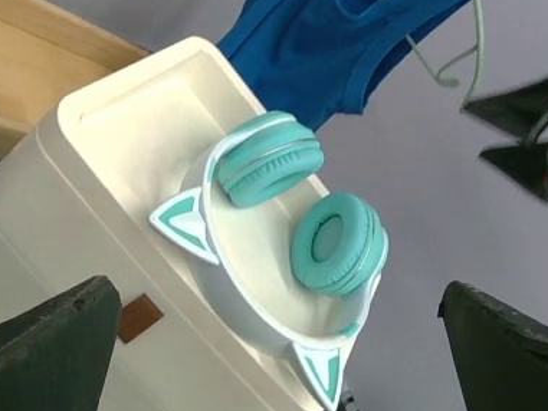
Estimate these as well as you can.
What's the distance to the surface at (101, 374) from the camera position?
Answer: It's about 13.4 centimeters away.
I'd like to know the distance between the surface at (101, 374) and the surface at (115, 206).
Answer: About 21.9 centimeters.
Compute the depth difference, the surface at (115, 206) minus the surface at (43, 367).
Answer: Just about 24.0 centimeters.
